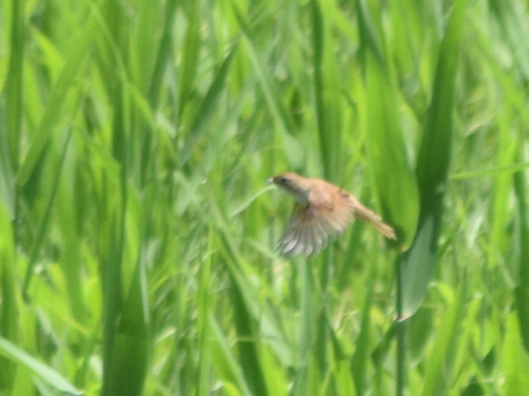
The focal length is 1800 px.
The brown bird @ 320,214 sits one hundred sixty-five centimetres from the camera.
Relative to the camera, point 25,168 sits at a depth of one hundred sixty-five centimetres.
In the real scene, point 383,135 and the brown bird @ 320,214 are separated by sixteen centimetres, point to point.
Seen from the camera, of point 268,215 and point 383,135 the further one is point 268,215.
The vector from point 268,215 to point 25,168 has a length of forty-four centimetres.
